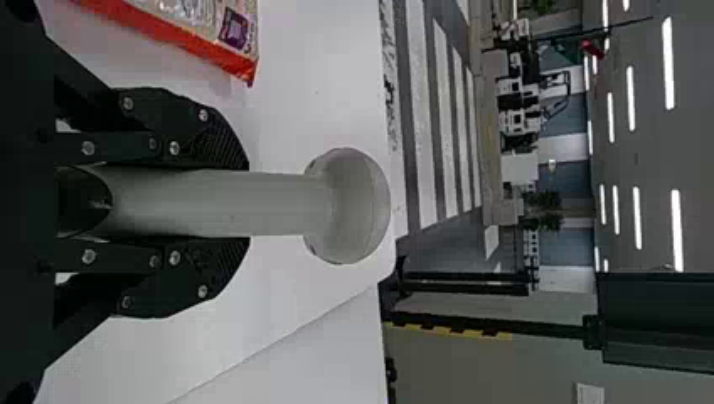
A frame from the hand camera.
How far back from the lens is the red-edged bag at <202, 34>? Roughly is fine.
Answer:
Around 27 centimeters
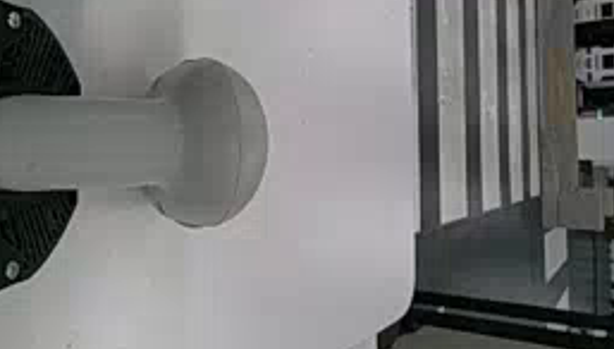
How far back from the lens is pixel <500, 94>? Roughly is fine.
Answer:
Around 439 centimeters
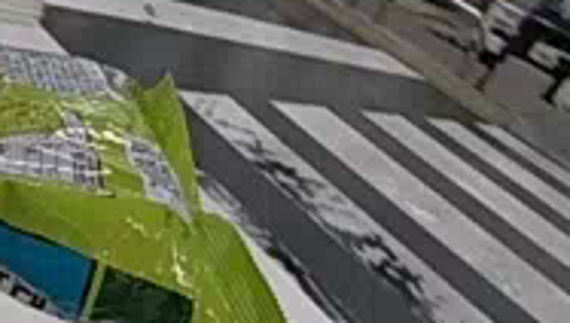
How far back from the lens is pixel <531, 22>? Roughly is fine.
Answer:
Around 880 centimeters
